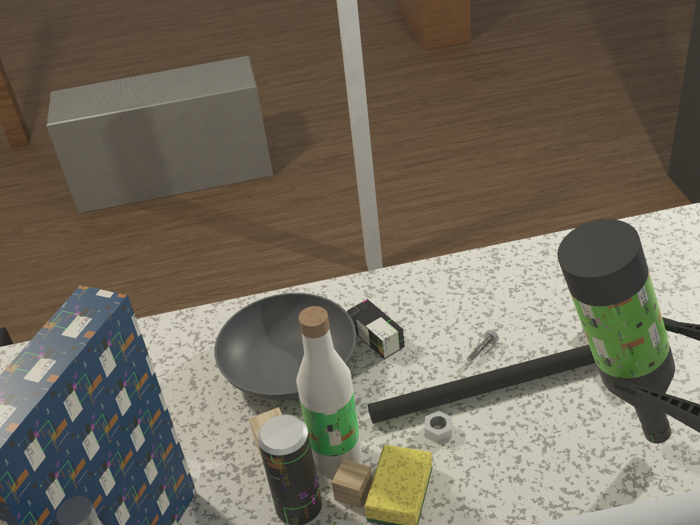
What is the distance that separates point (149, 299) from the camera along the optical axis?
271.0 centimetres

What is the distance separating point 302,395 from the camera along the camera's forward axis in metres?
0.950

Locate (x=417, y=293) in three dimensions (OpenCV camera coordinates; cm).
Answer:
(9.6, 4.4, 125.5)

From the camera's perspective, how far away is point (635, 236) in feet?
2.654

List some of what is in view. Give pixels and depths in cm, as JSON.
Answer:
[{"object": "cube", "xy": [352, 483], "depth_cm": 97.6}, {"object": "can", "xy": [290, 469], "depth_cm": 91.1}]

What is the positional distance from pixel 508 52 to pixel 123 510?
10.423 ft

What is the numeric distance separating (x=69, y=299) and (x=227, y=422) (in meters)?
0.338

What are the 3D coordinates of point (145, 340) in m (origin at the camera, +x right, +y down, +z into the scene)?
(-0.287, 0.110, 1.234)

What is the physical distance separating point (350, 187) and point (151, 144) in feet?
2.279

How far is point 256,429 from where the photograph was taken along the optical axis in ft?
3.389

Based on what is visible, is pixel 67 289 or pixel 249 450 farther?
pixel 67 289

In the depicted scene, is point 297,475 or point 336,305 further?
point 336,305

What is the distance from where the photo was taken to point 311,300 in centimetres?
120.6

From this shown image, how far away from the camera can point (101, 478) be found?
2.752ft

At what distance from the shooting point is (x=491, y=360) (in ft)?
3.746

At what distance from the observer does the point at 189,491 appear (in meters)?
1.012

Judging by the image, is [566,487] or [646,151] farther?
[646,151]

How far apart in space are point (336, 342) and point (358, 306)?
0.192ft
